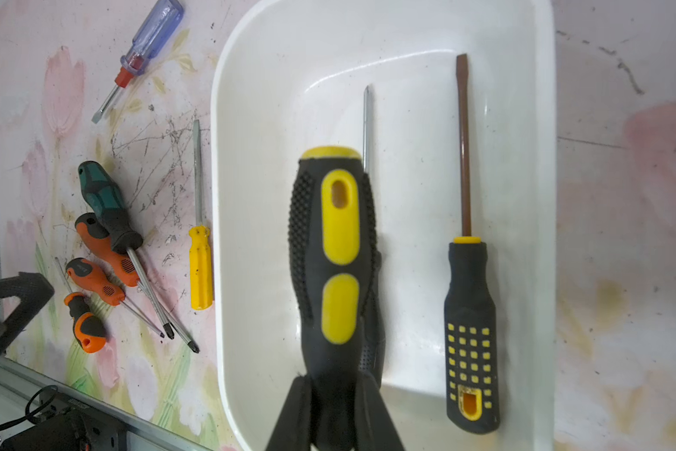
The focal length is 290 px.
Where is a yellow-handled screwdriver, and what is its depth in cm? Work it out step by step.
Position in the image: (199, 233)
Edges: (194, 125), (202, 309)
Apparent span = √((202 - 194)² + (309 - 125)²) = 184 px
Real span ≈ 15.9 cm
Distance = focal length × real span / apparent span = 290 × 15.9 / 184 = 25.1 cm
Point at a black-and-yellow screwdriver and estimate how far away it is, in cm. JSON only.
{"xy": [473, 402], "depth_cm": 14.8}
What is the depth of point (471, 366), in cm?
14.9
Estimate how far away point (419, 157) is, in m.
0.182
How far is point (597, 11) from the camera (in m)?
0.145
